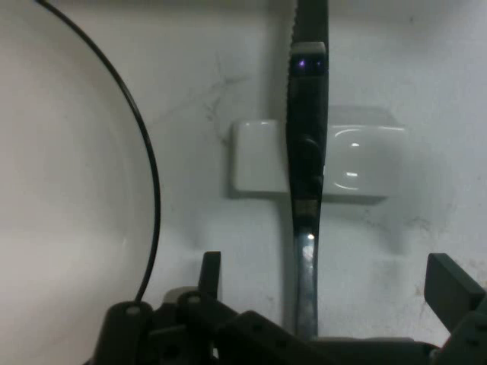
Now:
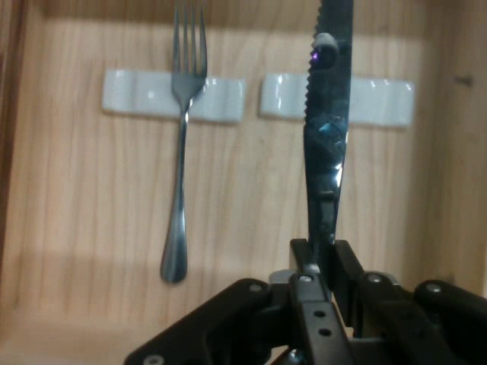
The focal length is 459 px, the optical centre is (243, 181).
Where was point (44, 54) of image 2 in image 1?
out of view
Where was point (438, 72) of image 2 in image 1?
out of view
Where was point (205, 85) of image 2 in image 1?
out of view
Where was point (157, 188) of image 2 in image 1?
out of view
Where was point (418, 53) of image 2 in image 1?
out of view
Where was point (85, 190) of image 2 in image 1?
out of view
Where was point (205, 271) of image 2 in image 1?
out of view
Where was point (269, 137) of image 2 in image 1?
out of view
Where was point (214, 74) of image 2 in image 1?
out of view
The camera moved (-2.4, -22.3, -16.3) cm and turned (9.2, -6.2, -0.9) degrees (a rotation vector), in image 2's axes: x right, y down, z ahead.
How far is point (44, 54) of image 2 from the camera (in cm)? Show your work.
Match in image 1: out of view, so can't triangulate
Depth ≈ 37.8 cm
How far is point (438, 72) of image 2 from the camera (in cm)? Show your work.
Match in image 1: out of view, so can't triangulate
Depth ≈ 34.9 cm
